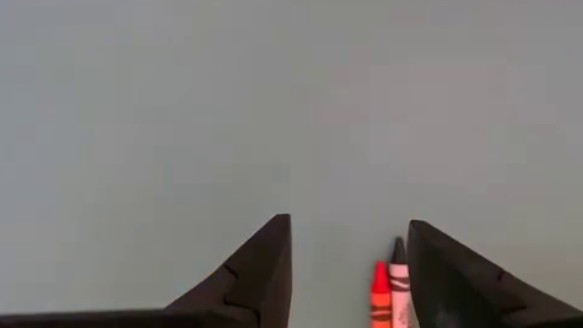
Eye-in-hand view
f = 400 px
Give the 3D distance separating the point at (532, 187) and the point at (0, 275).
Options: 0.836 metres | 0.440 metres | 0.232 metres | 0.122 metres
0.232 metres
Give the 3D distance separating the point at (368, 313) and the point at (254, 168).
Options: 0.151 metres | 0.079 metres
0.079 metres
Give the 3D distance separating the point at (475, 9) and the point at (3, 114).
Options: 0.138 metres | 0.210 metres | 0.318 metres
0.210 metres
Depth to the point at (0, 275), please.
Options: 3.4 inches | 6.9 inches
6.9 inches
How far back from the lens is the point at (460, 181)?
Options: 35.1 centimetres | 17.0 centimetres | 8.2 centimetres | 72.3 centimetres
17.0 centimetres
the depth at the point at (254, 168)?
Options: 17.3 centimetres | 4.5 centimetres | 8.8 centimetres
17.3 centimetres
